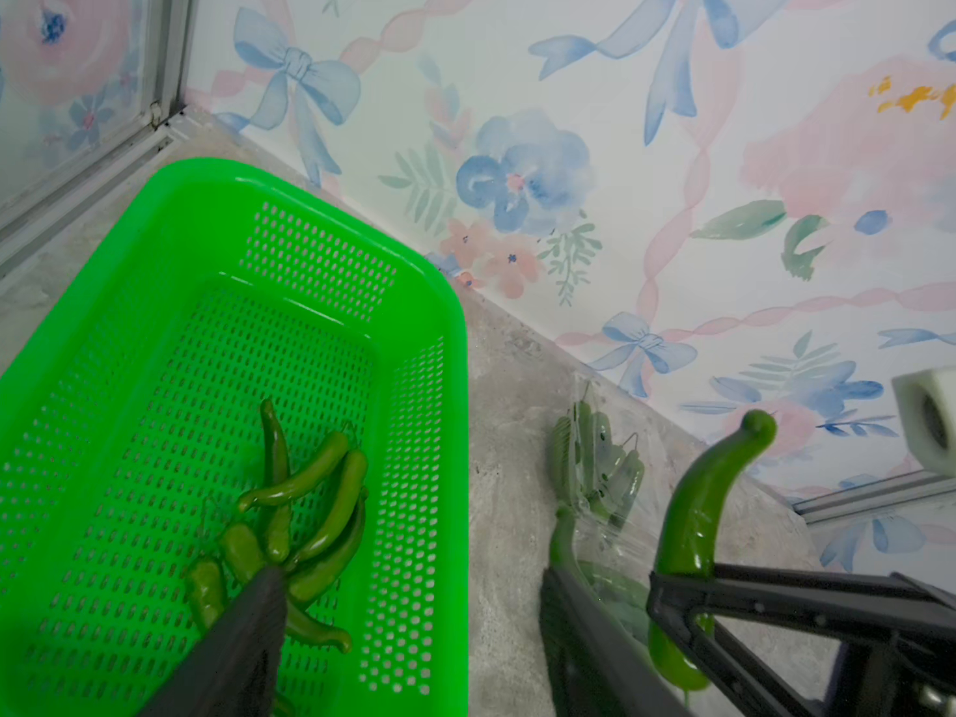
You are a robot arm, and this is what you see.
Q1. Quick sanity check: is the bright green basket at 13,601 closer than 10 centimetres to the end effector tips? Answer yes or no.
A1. no

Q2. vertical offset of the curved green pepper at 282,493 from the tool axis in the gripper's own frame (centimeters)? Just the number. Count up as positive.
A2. -13.8

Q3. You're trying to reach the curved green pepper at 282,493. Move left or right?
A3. left

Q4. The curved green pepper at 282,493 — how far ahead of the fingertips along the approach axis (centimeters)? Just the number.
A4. 15.9

